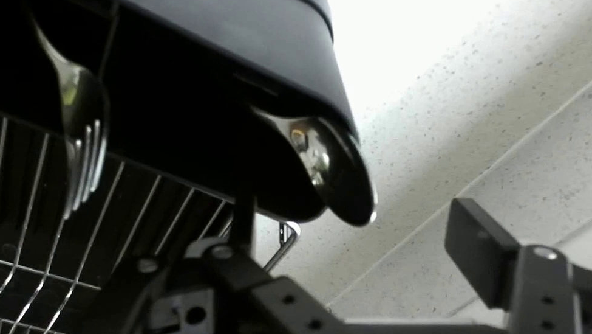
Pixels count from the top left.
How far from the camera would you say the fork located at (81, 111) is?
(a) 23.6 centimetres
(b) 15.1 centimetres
b
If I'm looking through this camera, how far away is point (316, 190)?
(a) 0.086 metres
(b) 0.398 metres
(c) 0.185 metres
c
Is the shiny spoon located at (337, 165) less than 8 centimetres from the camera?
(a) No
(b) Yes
a
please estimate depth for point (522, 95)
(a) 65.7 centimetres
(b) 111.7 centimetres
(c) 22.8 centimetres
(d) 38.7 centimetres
d
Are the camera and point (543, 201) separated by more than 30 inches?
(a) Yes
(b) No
b
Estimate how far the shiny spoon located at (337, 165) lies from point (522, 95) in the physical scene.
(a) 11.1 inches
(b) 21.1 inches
a
